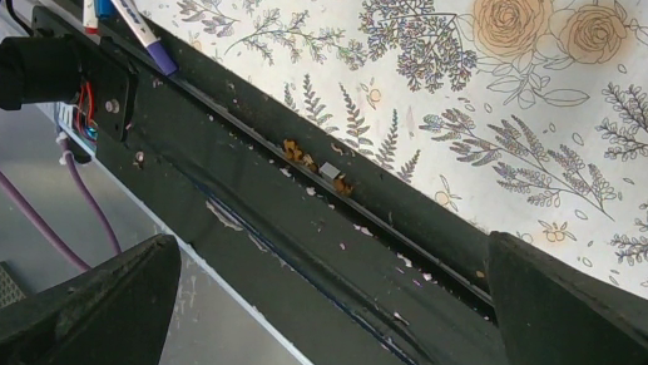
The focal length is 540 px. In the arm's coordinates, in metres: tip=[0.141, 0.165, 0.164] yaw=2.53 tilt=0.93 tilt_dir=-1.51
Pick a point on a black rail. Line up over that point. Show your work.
Black rail: at (300, 222)
Going straight down, the gripper lands at: (542, 162)
Offset right in the image: about -0.166 m
Offset up in the image: about -0.059 m
Image right, in the arm's axes = (cos(yaw), sin(yaw)) = (cos(2.53), sin(2.53)) = (-0.819, 0.574)
Image up, in the arm's axes = (-sin(yaw), cos(yaw)) = (-0.574, -0.819)
Move = offset right * image right + offset up * image up = -0.166 * (-0.819, 0.574) + (-0.059) * (-0.574, -0.819) = (0.170, -0.047) m
New position = tip + move = (0.141, 0.165) + (0.170, -0.047) = (0.311, 0.118) m
Distance to move = sqrt(0.170^2 + (-0.047)^2) = 0.176 m
Lined up already (within 0.02 m)? 0.176 >= 0.02, so no
